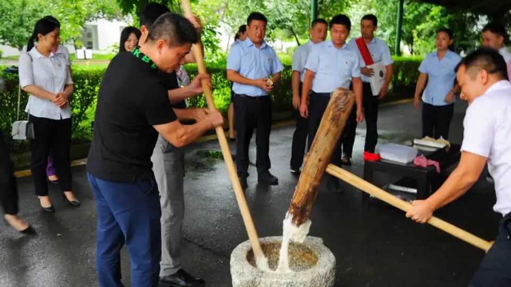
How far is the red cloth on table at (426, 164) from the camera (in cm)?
481.2
